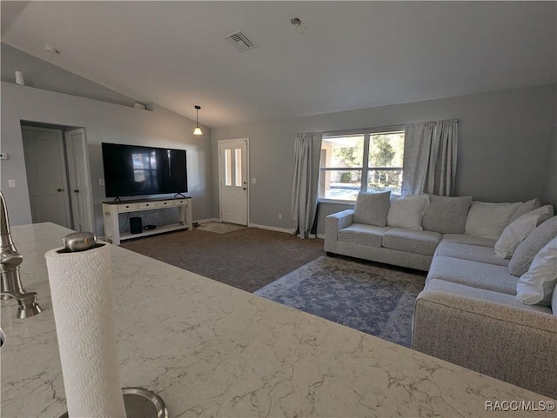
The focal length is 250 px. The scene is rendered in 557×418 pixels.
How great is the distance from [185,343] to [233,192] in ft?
18.4

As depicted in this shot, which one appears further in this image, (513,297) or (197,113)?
(197,113)

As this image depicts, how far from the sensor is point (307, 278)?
3.03 metres

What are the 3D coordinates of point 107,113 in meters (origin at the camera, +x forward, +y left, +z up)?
(4.52, 3.04, 1.70)

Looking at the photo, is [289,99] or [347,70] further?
[289,99]

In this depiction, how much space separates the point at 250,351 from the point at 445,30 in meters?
3.20

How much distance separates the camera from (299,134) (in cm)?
493

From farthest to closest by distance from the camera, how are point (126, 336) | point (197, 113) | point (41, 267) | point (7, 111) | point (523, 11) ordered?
point (197, 113), point (7, 111), point (523, 11), point (41, 267), point (126, 336)

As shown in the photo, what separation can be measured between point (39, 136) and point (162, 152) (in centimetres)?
196

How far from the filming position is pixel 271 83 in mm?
3869

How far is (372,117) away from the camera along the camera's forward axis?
165 inches

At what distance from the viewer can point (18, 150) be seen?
3629 mm

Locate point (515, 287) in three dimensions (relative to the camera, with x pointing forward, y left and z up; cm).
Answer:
(168, -157, -52)

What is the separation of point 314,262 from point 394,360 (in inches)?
119

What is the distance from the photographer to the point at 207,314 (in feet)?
2.44

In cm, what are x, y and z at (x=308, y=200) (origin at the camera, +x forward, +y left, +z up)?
(489, -58, 17)

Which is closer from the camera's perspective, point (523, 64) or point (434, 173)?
point (523, 64)

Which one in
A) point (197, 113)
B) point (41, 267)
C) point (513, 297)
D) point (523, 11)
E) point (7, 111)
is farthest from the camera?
point (197, 113)

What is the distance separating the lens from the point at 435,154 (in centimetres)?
368

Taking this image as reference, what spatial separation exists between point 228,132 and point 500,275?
18.0 feet

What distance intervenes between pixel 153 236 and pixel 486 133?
5.69 m

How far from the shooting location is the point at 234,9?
252cm

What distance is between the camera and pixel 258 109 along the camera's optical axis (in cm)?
488
